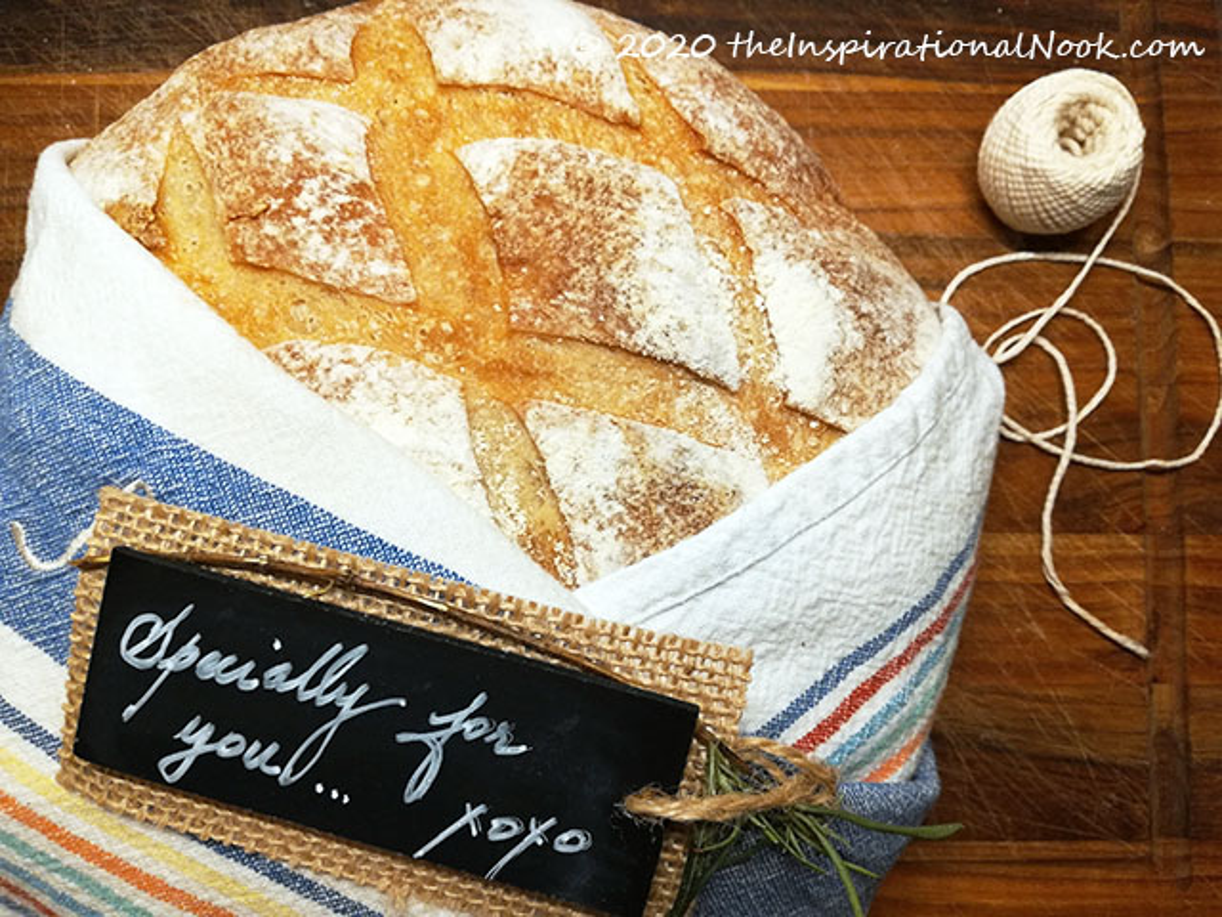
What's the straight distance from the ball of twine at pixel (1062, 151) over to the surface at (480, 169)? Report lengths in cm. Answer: The estimated distance from the surface at (480, 169) to the ball of twine at pixel (1062, 151) is 17.7 cm.
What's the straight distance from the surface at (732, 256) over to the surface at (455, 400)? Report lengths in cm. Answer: The estimated distance from the surface at (455, 400) to the surface at (732, 256) is 7.8 cm.
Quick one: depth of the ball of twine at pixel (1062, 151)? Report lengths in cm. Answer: Seen from the camera, the ball of twine at pixel (1062, 151) lies at a depth of 56.3 cm.
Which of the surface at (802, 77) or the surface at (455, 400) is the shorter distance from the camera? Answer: Between the surface at (802, 77) and the surface at (455, 400), the lens is nearest to the surface at (455, 400).
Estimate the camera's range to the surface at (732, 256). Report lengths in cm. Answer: The distance from the camera to the surface at (732, 256) is 49.1 cm.
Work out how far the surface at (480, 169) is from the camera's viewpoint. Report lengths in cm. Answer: From the lens, the surface at (480, 169) is about 48.3 cm away.
